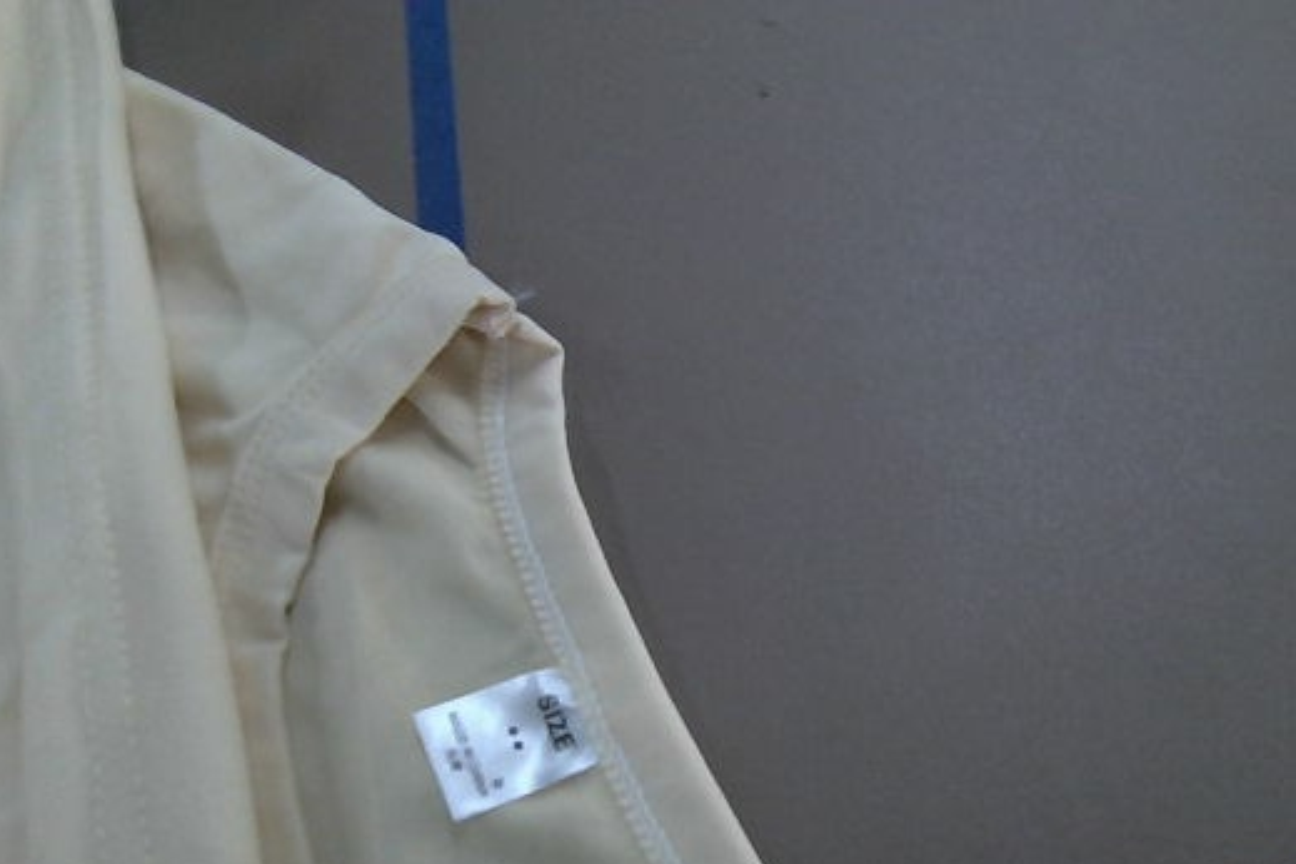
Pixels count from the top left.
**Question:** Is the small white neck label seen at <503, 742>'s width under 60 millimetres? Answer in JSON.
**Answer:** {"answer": true}

